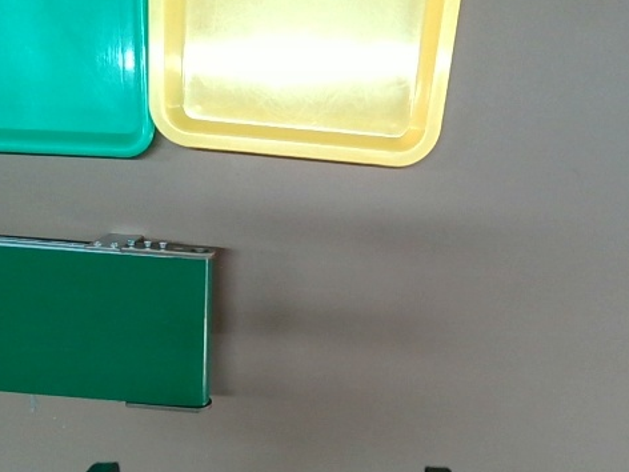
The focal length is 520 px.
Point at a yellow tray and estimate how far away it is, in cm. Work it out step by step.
Pixel: (305, 63)
Endpoints: (149, 68), (449, 68)
Apparent span = 449 − 149 = 300 px
Actual span ≈ 26.6 cm
Distance from the camera = focal length × actual span / apparent span = 520 × 26.6 / 300 = 46.1 cm
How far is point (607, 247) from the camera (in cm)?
52.2
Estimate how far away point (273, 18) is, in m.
0.464
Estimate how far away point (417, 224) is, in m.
0.518
